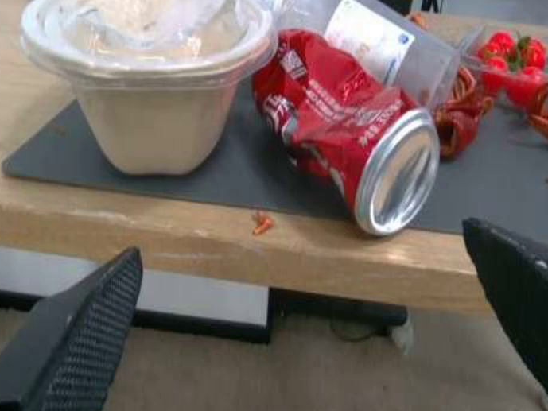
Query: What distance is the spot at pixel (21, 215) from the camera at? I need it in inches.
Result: 8.4
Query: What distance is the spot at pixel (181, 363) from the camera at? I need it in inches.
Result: 43.4
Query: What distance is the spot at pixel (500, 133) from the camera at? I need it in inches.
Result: 13.0
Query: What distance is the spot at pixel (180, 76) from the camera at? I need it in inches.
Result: 6.7
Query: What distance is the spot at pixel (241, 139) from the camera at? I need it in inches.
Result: 11.0
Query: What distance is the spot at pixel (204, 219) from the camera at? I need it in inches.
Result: 8.5
